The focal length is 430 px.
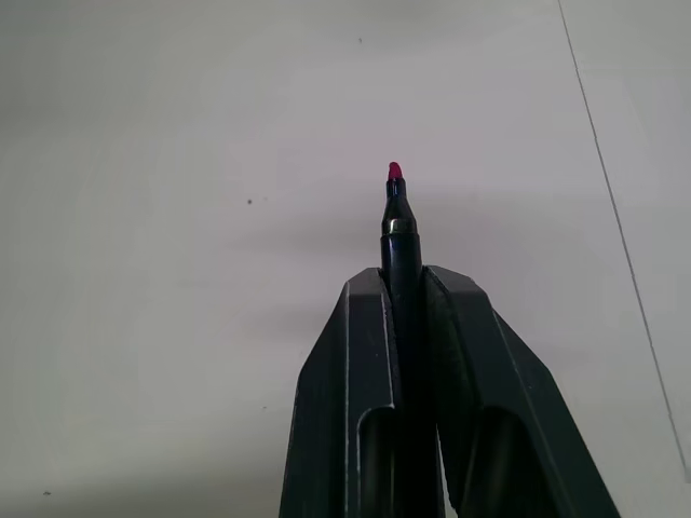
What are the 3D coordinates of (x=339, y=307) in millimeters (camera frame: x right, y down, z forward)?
(0, 9, 79)

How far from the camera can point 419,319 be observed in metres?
0.085

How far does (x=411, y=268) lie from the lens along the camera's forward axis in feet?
0.301

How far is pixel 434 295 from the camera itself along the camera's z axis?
0.264ft

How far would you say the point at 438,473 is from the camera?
0.073 meters

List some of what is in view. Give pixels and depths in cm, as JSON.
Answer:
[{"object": "marker", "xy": [396, 221], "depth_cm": 9.8}]

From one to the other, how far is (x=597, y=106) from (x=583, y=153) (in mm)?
38

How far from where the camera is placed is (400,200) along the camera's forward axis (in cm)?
10.5

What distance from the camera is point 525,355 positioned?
65 mm

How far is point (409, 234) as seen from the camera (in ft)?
0.314

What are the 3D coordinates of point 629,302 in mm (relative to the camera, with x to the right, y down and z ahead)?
(149, 23, 217)

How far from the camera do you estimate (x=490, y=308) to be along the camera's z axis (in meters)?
0.071
